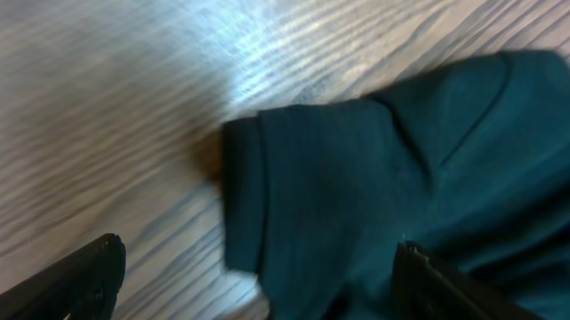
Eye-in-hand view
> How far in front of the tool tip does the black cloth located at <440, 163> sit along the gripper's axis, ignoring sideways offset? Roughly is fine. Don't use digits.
seventy-one millimetres
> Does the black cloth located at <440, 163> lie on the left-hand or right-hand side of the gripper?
right
